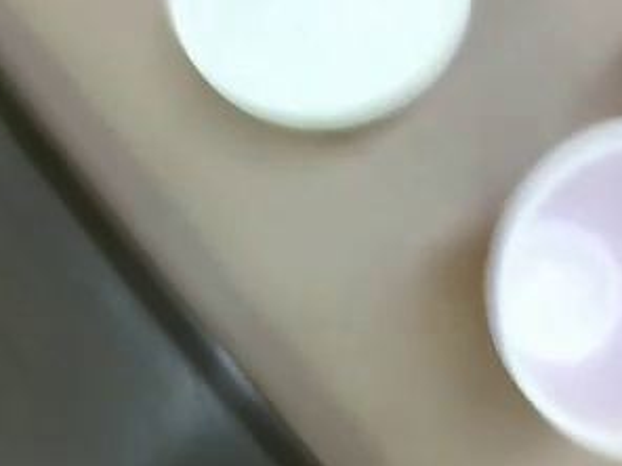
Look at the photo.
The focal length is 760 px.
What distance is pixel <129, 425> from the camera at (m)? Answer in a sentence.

Looking through the camera, pixel <129, 425> is about 0.297 m away.

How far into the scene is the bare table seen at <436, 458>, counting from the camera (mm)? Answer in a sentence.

The bare table seen at <436, 458> appears at a camera distance of 318 mm.

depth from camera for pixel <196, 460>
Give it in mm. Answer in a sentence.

Relative to the camera, pixel <196, 460> sits at a depth of 301 mm.

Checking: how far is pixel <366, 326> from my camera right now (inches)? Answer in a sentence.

The distance between the lens and pixel <366, 326> is 12.6 in.

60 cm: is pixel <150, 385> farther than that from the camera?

No

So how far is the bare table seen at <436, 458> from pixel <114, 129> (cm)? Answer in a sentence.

The straight-line distance between the bare table seen at <436, 458> and pixel <114, 129> is 19.9 cm.

